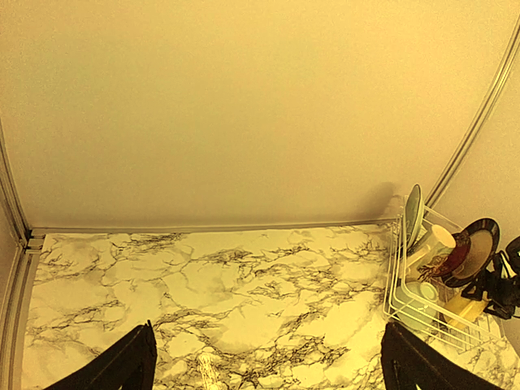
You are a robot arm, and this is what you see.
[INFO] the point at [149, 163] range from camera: 46.3 centimetres
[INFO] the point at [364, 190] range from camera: 71.3 centimetres
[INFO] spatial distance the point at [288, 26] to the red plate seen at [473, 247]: 69.9 centimetres
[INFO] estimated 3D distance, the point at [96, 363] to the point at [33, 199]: 53.5 centimetres
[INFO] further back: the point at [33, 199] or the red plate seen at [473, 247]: the red plate seen at [473, 247]
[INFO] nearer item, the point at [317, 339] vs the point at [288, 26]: the point at [288, 26]
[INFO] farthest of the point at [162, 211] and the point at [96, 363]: the point at [162, 211]
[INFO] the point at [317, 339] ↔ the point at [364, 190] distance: 42.3 centimetres
